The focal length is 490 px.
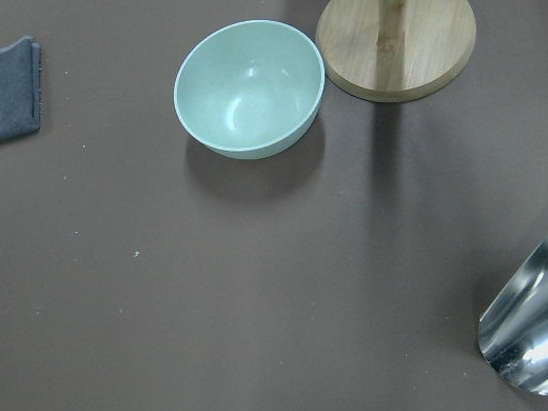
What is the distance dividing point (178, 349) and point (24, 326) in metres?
0.153

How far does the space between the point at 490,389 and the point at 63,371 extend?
1.148 ft

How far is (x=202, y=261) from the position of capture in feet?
1.424

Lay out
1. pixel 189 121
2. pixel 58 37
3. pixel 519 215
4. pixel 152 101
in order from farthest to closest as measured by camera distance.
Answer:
pixel 58 37, pixel 152 101, pixel 189 121, pixel 519 215

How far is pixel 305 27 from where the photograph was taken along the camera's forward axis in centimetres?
50.4

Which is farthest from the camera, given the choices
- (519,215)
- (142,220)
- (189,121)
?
(142,220)

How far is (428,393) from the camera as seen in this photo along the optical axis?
360 mm

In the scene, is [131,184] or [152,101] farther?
[152,101]

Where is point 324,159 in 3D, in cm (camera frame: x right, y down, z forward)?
(4.6, -4.2, 44.6)

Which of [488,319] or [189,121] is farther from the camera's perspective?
[189,121]

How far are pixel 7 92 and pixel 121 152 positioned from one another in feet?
0.536

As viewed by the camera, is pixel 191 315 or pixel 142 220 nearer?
pixel 191 315

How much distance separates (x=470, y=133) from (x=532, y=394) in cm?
21.6

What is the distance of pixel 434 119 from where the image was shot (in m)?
0.439

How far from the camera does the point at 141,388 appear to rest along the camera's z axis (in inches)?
15.89

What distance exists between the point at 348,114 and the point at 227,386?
0.866 ft

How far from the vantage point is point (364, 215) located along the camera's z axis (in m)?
0.420

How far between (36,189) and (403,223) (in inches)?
14.33

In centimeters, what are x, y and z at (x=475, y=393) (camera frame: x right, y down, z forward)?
(14.8, 13.8, 35.4)

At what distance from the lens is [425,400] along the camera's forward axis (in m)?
0.359

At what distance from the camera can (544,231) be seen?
15.18 inches

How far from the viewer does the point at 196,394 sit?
39.3cm

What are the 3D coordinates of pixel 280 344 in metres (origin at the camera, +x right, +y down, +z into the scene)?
(0.006, 0.113, 0.395)
